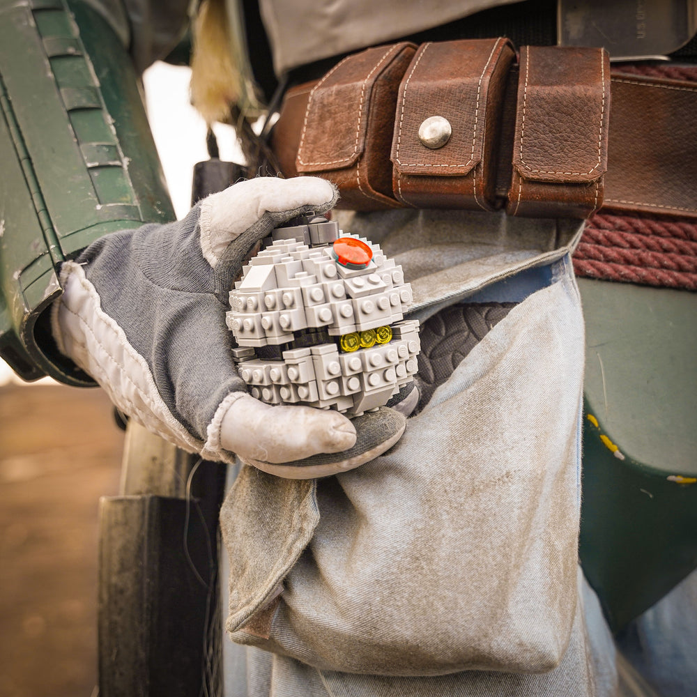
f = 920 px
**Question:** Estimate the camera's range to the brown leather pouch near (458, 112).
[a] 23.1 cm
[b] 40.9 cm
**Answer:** [b]

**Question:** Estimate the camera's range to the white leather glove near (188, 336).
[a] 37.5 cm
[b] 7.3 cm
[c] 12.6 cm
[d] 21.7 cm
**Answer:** [a]

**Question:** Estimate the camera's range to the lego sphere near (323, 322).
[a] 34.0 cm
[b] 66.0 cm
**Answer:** [a]

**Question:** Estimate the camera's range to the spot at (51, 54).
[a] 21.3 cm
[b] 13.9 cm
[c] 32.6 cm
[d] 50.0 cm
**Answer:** [d]

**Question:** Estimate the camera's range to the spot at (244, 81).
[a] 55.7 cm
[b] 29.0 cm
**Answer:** [a]

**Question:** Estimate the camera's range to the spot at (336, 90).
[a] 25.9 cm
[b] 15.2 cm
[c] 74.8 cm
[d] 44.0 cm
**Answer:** [d]

